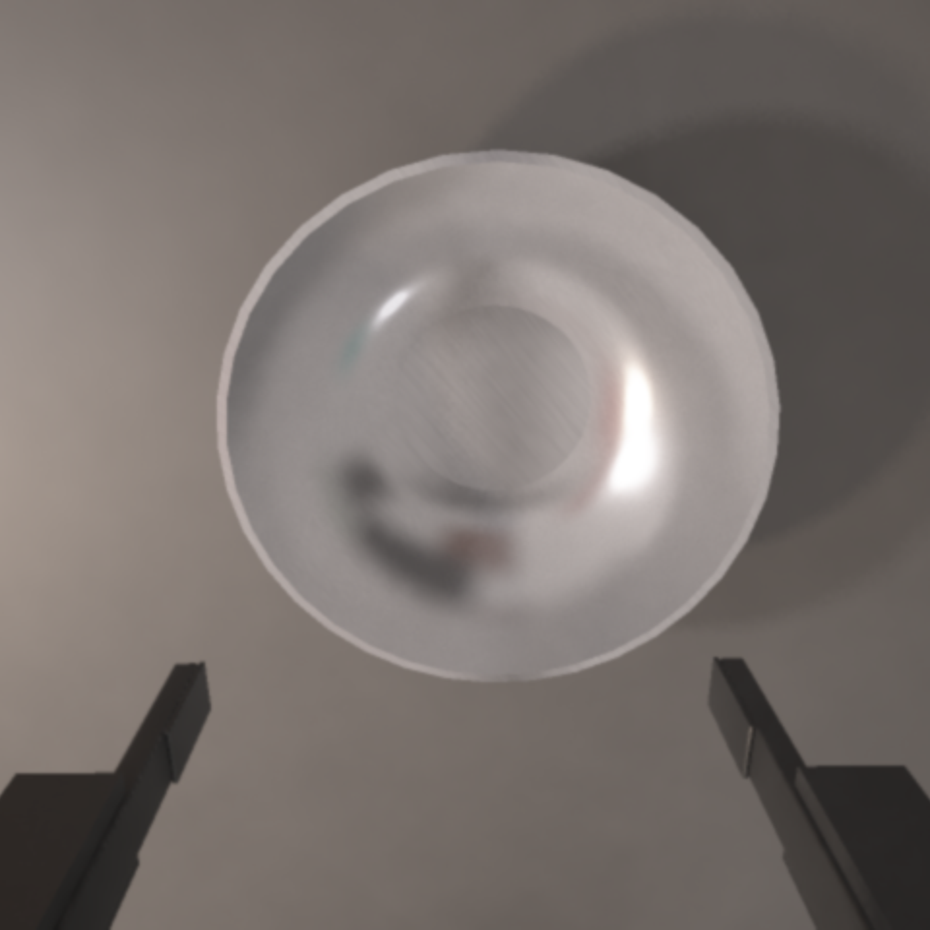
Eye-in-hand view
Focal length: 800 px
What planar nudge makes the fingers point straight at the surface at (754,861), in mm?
right: 142, down: 225
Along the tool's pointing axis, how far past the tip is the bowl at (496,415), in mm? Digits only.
171
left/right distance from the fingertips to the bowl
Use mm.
right: 15
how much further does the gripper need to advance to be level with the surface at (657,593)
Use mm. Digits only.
127
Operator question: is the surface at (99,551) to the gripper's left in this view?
Yes.
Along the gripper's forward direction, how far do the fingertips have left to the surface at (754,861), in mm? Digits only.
173
